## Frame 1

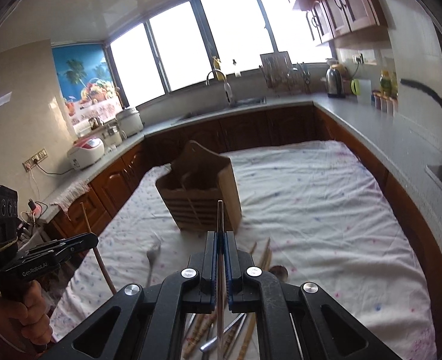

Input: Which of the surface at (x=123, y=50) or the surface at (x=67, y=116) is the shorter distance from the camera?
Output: surface at (x=67, y=116)
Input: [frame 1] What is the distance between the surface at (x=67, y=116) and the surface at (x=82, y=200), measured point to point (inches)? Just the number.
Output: 39.8
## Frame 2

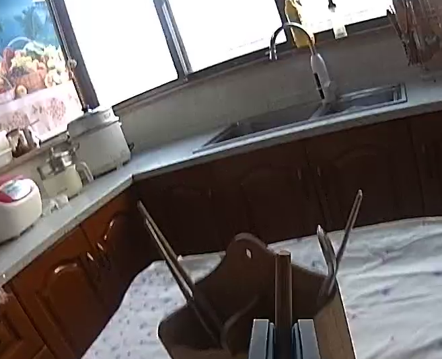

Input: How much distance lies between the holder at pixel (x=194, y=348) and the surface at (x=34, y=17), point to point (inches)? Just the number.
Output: 95.5
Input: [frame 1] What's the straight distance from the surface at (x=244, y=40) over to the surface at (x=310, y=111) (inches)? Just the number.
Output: 44.2
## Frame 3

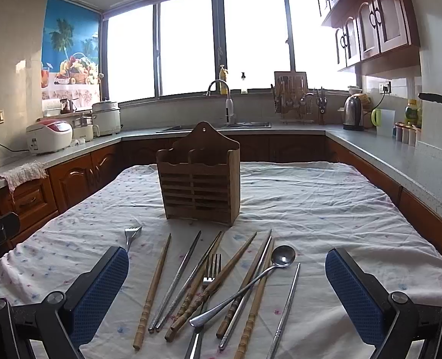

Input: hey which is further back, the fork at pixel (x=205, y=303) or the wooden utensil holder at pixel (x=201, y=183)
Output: wooden utensil holder
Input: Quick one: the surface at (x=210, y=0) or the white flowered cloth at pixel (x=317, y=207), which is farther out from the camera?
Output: surface at (x=210, y=0)
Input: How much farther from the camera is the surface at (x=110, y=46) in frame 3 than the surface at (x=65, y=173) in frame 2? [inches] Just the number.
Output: 18.3
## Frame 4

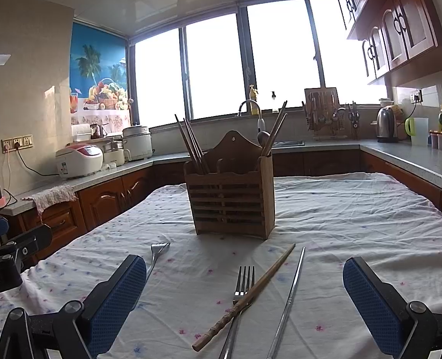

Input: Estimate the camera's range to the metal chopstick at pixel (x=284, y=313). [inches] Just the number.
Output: 8.1
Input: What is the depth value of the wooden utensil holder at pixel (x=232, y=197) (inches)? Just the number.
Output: 15.7
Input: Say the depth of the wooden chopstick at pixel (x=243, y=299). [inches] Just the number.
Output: 9.1
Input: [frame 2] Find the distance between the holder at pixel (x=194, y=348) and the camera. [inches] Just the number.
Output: 13.4
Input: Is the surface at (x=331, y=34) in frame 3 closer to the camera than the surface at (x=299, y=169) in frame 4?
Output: No.
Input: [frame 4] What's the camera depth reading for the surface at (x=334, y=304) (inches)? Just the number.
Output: 7.9
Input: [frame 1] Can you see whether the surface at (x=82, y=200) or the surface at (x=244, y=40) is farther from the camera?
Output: surface at (x=244, y=40)
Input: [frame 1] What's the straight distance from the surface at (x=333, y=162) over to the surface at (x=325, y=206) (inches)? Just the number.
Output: 8.1
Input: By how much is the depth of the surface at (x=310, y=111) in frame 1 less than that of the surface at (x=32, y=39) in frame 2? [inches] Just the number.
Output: 39.8
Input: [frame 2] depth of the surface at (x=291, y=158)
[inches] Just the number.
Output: 54.4
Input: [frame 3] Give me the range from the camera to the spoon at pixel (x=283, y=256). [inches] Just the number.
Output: 12.0
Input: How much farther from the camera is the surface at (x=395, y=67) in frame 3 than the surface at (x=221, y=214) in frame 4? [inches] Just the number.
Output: 27.5
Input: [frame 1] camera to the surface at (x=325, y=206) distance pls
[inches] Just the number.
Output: 14.1
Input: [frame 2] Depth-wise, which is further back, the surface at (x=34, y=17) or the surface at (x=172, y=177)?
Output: surface at (x=34, y=17)
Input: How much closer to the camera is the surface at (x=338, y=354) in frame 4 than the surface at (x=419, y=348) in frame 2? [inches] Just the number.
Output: 9.0
